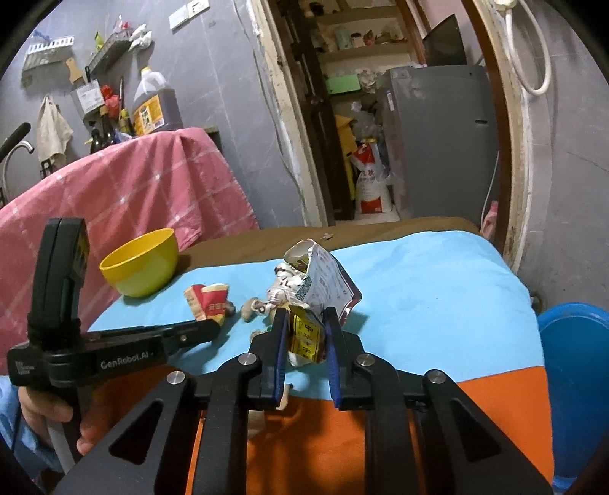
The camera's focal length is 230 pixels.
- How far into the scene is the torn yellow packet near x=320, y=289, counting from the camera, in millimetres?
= 118
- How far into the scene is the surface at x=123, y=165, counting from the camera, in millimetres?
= 333
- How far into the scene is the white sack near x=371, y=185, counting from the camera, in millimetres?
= 1466
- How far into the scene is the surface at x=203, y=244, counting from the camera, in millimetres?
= 392
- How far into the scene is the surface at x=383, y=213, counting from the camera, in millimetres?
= 1496
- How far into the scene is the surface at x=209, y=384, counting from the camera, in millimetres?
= 68
